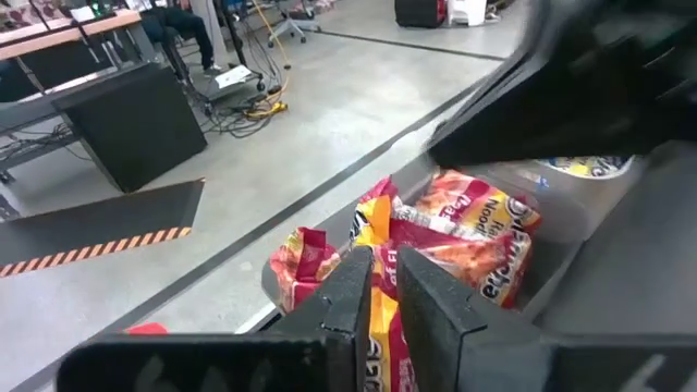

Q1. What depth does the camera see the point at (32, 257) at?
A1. 1.80 m

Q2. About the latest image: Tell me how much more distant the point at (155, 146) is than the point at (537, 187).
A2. 1.86 m

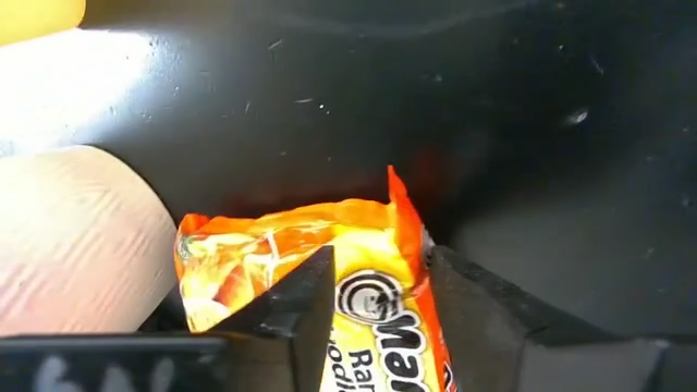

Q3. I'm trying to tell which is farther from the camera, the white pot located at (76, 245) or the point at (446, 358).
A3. the white pot located at (76, 245)

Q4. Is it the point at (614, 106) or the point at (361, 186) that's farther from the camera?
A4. the point at (361, 186)

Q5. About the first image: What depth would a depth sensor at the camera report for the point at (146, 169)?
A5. 2.12 m

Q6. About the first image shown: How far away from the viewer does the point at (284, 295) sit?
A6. 0.18 m

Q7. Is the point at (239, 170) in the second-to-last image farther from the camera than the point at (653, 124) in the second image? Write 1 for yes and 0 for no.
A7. 1

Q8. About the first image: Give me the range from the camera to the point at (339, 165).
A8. 1.99 m

